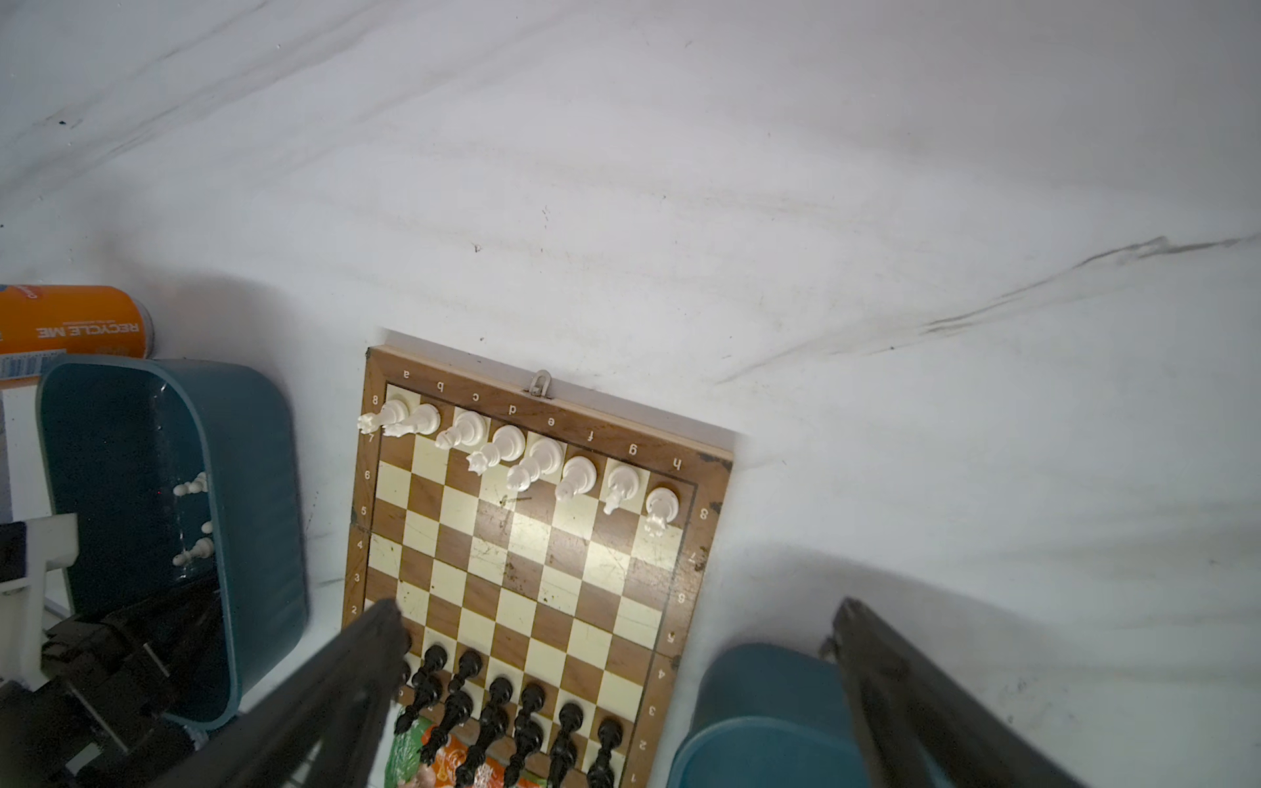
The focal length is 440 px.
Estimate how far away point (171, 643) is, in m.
0.30
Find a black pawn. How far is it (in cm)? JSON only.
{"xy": [611, 729], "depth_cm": 27.4}
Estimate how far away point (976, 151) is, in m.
0.20
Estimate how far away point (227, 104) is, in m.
0.31
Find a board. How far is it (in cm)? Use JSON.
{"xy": [540, 581], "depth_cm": 27.8}
